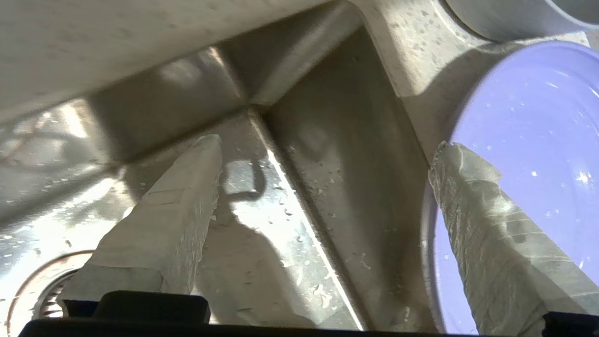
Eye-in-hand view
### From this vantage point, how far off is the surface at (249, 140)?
It's about 13.6 inches away.

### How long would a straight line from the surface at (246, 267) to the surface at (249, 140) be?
Roughly 5.5 inches in a straight line.

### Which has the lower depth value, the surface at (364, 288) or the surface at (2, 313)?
It looks like the surface at (2, 313) is nearer.

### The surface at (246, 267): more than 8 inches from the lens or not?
Yes

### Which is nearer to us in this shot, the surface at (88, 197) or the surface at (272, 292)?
It's the surface at (88, 197).

